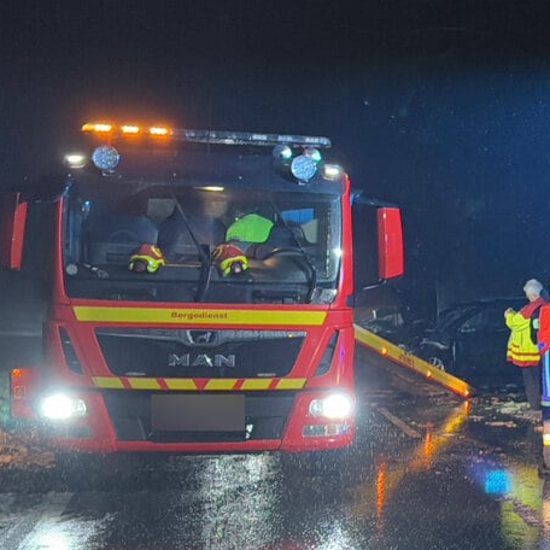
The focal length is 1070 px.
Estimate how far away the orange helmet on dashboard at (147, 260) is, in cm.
846.9
